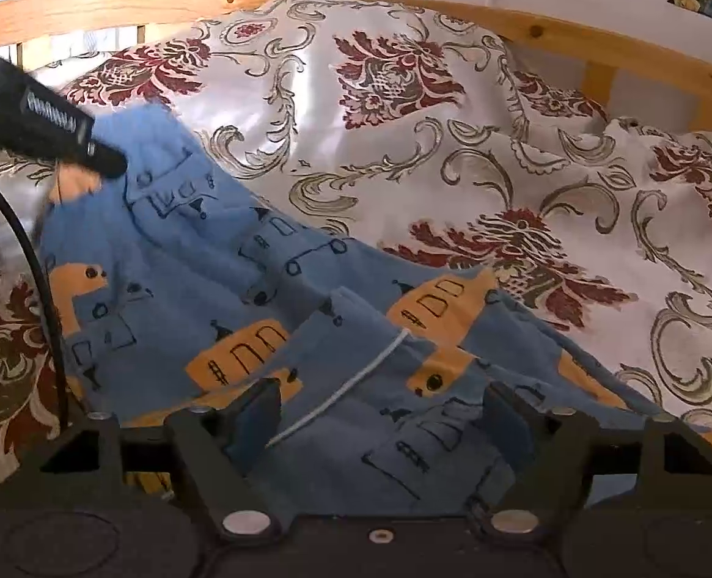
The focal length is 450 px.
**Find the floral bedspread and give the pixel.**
x=591, y=153

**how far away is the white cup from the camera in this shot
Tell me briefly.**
I don't see any white cup in this image.

